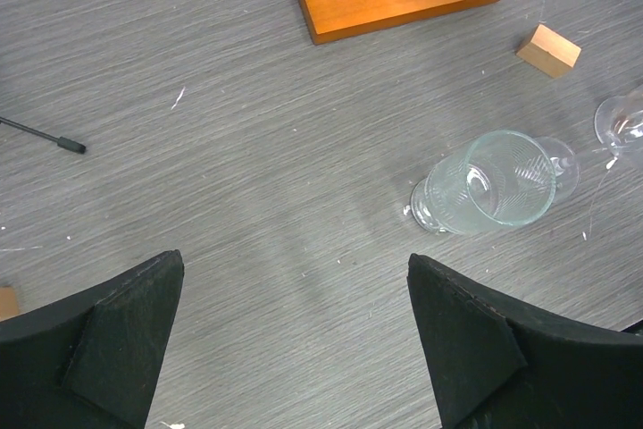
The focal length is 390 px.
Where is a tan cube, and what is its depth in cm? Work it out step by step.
Position in the image: (546, 49)
Endpoints: (527, 38), (572, 66)
Apparent size = √((572 - 527)² + (66 - 38)²) = 53 px
Actual size ≈ 5.3 cm
Depth = focal length · actual size / apparent size = 390 · 5.3 / 53 = 39.0 cm
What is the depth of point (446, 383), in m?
0.11
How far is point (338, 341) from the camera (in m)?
0.34
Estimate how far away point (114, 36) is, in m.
0.37
